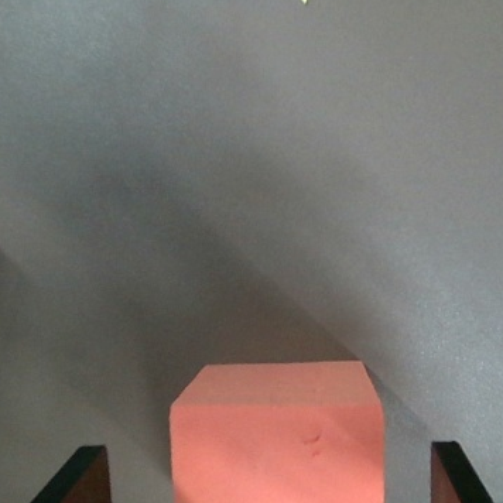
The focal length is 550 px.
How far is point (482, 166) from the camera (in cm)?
21.5
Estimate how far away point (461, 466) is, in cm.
13.2
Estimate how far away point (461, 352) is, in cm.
21.6
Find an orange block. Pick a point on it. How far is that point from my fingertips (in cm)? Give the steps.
Where the fingertips would meet: pixel (270, 450), depth ~ 16.4 cm
Orange block: pixel (277, 442), depth ~ 16.0 cm
Forward = object depth - fingertip depth = 16.0 - 16.4 = -0.4 cm
Right of the fingertips ~ 0.2 cm
Down from the fingertips ~ -0.4 cm
Distance = sqrt(forward**2 + right**2 + down**2) = sqrt((-0.4)**2 + 0.2**2 + (-0.4)**2) = 0.6 cm
